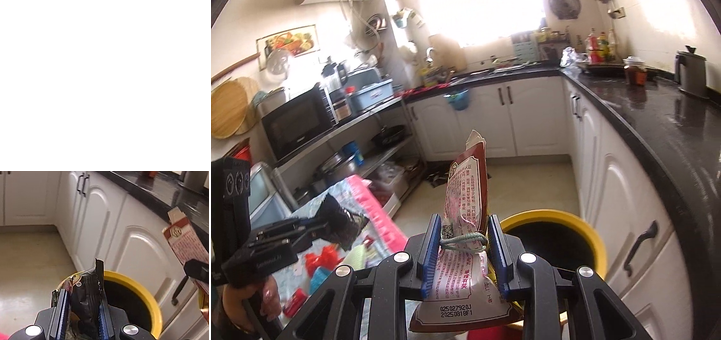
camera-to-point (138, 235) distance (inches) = 24.1
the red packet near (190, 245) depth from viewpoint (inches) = 7.5
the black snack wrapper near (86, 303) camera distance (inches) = 4.1
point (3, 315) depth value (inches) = 33.7
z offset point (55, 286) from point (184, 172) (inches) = 12.7
